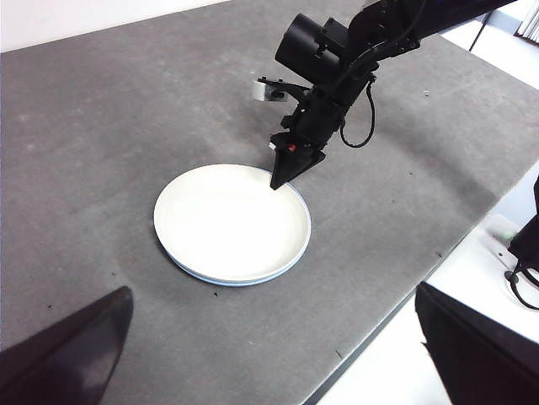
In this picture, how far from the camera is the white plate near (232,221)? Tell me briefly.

The white plate near (232,221) appears at a camera distance of 52.7 cm.

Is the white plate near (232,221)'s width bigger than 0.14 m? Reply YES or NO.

YES

